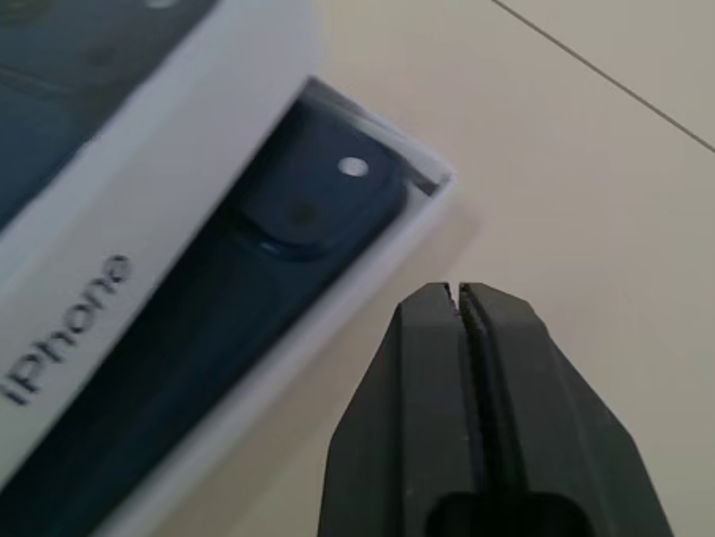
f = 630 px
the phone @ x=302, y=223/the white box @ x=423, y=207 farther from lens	white box
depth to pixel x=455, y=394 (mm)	67
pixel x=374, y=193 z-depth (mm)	164
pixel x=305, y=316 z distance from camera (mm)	153
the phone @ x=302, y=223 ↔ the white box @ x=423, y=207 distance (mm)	40
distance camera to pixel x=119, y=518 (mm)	127
